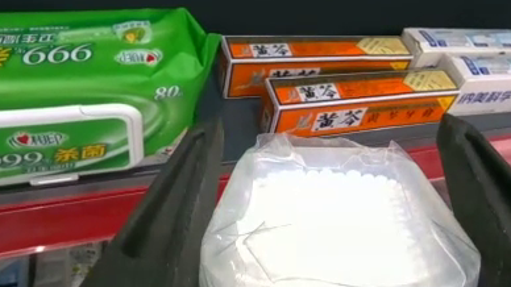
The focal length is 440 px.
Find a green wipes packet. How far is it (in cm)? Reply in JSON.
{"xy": [28, 98], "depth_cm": 23.5}
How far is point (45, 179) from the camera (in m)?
0.288
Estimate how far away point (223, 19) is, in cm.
50.1
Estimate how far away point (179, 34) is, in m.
0.274
